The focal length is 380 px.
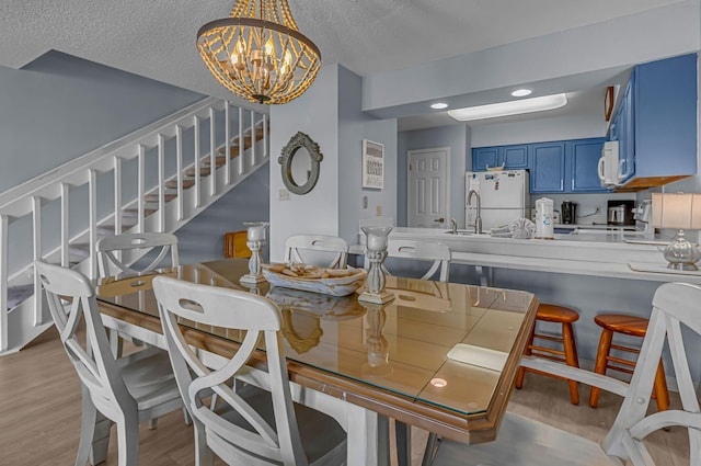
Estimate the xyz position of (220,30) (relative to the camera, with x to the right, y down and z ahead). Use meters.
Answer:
(-0.57, -0.89, 1.65)

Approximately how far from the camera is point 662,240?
9.34 ft

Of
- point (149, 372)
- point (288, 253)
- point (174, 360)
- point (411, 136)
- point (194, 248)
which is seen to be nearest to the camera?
point (174, 360)

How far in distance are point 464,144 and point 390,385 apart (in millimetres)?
5295

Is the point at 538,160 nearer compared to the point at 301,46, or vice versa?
the point at 301,46

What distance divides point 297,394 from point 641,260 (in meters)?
2.47

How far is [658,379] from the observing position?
196 cm

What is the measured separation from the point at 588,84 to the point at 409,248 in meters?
2.11

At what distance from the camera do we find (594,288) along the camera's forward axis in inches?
102

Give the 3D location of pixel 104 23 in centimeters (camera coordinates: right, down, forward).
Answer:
(-167, -142, 256)

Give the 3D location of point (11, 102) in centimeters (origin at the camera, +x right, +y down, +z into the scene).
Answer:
(-314, -121, 349)

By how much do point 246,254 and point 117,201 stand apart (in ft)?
7.04

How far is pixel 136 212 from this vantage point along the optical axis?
4.16m

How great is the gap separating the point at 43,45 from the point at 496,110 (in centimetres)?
463

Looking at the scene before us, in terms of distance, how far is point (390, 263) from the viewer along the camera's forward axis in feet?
11.3

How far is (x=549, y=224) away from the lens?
9.66 feet

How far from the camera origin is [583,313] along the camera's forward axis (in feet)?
8.67

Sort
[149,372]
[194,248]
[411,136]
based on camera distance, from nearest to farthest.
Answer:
1. [149,372]
2. [194,248]
3. [411,136]

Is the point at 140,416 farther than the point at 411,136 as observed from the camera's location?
No

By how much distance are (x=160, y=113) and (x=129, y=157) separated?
4.23 feet

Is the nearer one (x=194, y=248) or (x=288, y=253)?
(x=288, y=253)

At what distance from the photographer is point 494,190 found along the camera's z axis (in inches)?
209

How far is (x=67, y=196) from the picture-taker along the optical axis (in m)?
3.18
